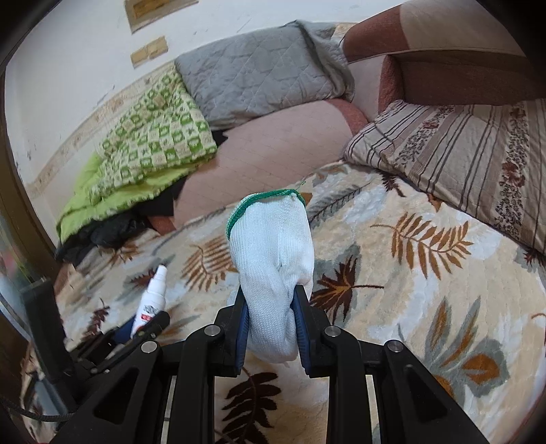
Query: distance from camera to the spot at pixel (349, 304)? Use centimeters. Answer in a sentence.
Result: Measured from the camera, the spot at pixel (349, 304) is 22.2 cm away.
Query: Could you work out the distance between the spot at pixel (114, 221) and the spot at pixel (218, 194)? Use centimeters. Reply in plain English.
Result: Straight-line distance, the spot at pixel (114, 221) to the spot at pixel (218, 194): 34.4 cm.
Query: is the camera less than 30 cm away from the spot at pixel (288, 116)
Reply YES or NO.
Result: NO
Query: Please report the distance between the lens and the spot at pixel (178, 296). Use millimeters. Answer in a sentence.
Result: The estimated depth of the spot at pixel (178, 296) from the camera is 320 mm.
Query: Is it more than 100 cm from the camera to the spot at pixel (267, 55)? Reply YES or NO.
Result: NO
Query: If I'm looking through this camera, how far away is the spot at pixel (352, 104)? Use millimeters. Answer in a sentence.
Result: The spot at pixel (352, 104) appears at a camera distance of 608 mm.
